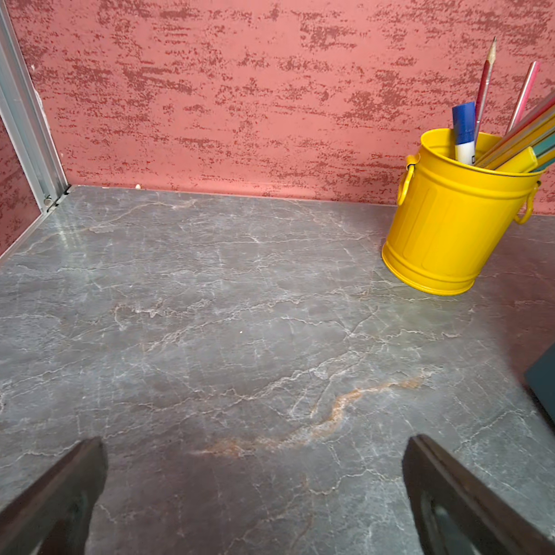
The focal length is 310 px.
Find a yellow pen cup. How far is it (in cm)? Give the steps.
Pixel: (459, 203)
Edges: (421, 290), (477, 167)
Size in pixels = sqrt((477 - 421)**2 + (290 - 167)**2) = 135 px
Actual size ~ 11.3 cm
Depth = focal length * actual size / size in pixels = 310 * 11.3 / 135 = 25.9 cm
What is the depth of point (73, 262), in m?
0.308
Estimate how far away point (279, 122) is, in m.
0.396
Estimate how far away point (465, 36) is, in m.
0.336
